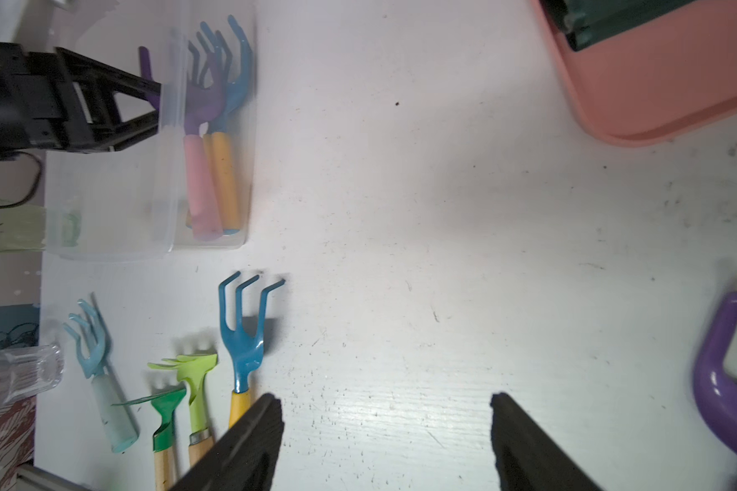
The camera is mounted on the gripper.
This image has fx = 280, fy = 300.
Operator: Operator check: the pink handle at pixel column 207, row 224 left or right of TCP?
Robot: left
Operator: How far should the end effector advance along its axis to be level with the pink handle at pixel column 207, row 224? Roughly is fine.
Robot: approx. 0.18 m
